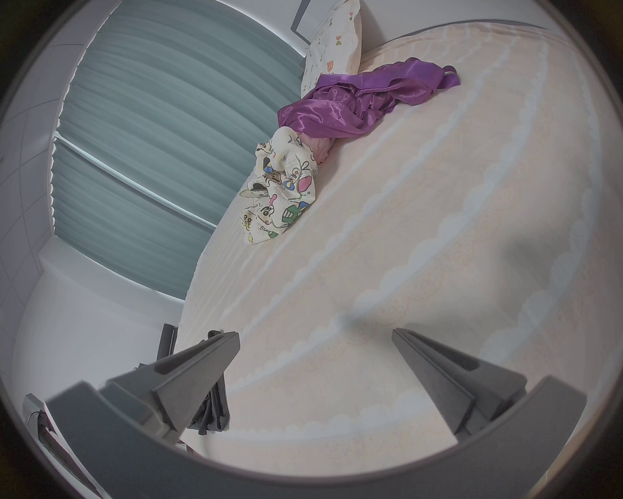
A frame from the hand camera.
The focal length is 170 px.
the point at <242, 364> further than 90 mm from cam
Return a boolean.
True
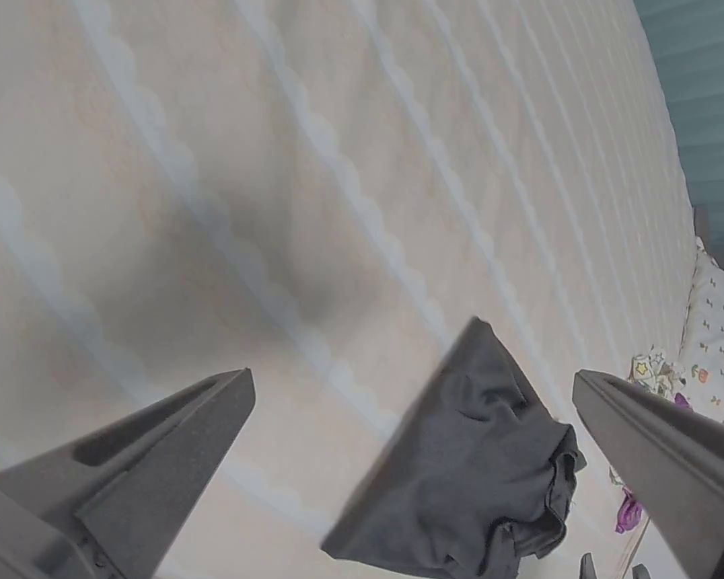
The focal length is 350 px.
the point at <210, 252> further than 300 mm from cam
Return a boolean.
False
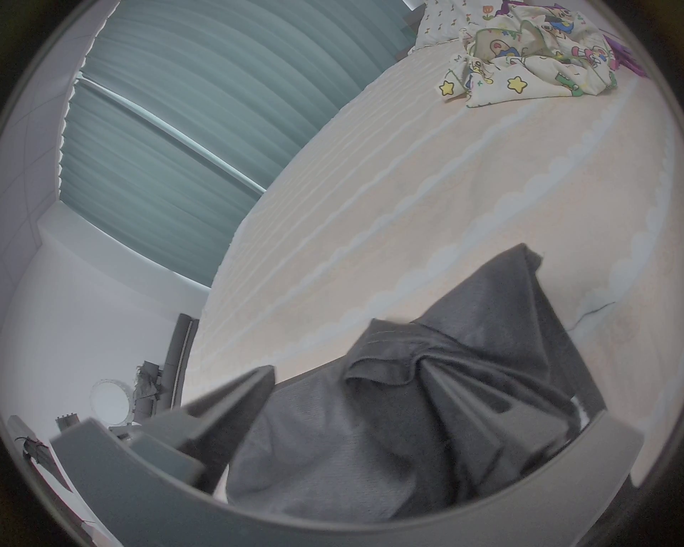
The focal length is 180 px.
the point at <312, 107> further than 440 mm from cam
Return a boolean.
True
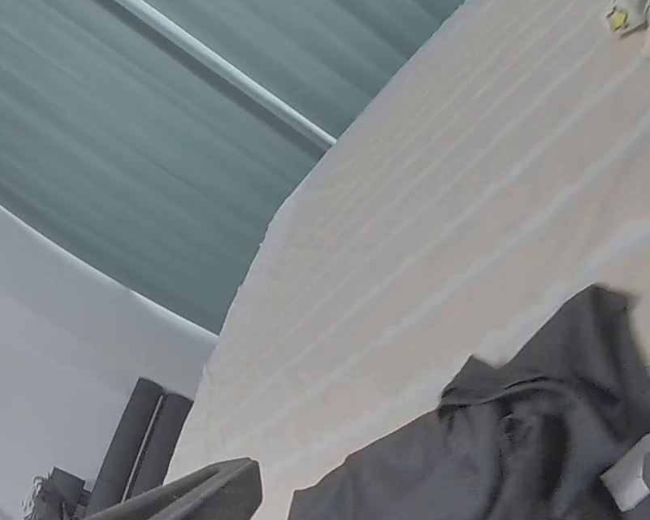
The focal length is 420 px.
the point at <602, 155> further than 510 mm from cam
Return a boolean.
False
